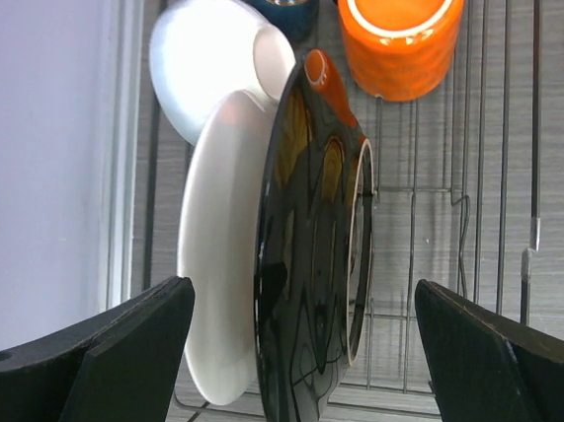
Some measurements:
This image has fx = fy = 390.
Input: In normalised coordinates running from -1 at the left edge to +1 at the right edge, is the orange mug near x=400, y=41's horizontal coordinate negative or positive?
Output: Positive
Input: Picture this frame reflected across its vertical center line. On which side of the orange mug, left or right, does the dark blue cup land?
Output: Right
